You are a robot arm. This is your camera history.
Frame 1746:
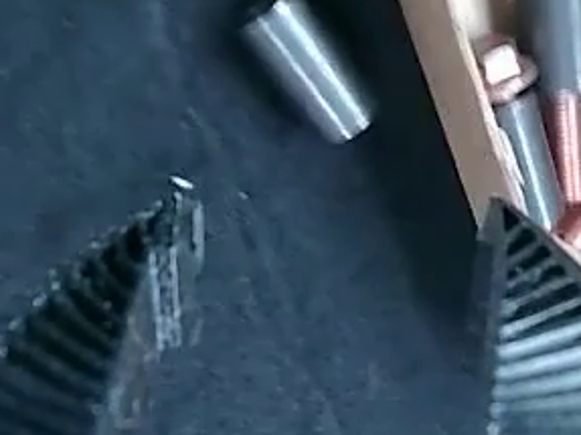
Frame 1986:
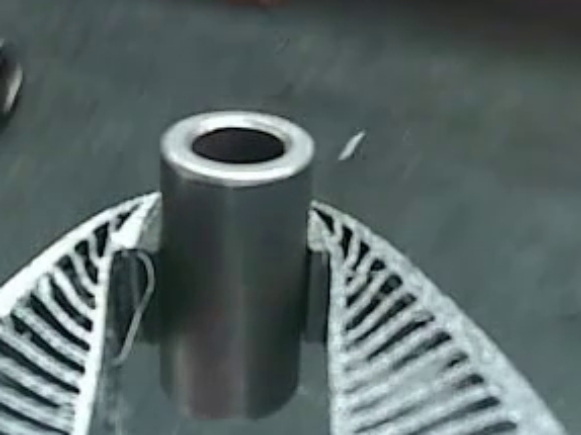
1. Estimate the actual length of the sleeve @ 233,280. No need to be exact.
42 mm
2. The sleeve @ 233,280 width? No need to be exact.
20 mm
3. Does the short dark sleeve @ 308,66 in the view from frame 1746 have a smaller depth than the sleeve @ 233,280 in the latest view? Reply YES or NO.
NO
